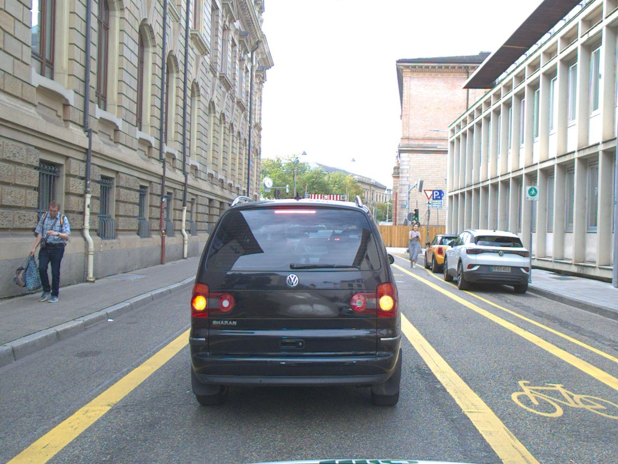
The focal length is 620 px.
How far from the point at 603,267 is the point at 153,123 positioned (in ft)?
50.1

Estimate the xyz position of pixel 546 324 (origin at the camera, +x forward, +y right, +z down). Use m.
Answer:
(10.66, 4.11, 1.53)

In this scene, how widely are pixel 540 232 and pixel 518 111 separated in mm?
6639

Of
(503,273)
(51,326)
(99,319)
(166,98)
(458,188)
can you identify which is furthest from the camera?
(458,188)

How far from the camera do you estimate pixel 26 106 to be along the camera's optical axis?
39.6ft

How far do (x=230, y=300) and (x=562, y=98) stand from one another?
21.5 metres

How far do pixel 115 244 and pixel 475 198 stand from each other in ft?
81.3

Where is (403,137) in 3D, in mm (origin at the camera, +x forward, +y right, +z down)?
(64219, 9769, -9312)

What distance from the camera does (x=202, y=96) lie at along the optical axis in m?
29.6

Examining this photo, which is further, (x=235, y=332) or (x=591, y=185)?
(x=591, y=185)

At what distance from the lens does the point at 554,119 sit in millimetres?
24705

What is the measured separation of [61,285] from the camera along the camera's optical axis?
11609 millimetres

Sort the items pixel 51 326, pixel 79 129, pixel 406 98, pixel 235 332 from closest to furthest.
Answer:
pixel 235 332 < pixel 51 326 < pixel 79 129 < pixel 406 98

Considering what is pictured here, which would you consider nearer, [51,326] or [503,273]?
[51,326]

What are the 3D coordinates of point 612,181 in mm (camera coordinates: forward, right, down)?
(19072, 9469, -1494)

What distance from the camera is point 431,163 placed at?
63.9m

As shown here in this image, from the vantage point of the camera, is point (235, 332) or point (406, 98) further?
point (406, 98)

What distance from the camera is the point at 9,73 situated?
11481mm

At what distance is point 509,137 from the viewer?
30535 mm

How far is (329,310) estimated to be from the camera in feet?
15.4

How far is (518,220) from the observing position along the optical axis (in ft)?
94.4

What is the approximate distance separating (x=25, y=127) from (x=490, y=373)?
9.46 meters

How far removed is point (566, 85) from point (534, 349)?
57.4 ft
